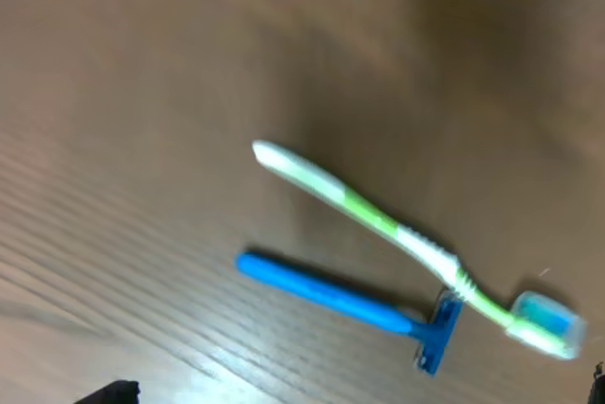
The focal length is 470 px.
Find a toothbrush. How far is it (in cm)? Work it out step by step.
Pixel: (276, 158)
Opposite edges: (257, 160), (578, 346)
Size in pixels = √((578 − 257)² + (346 − 160)²) = 371 px
Physical size ≈ 19.1 cm
Distance from the camera = focal length × physical size / size in pixels = 470 × 19.1 / 371 = 24.2 cm
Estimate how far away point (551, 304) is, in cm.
24.1
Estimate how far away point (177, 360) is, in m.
0.240
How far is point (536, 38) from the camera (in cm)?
24.6
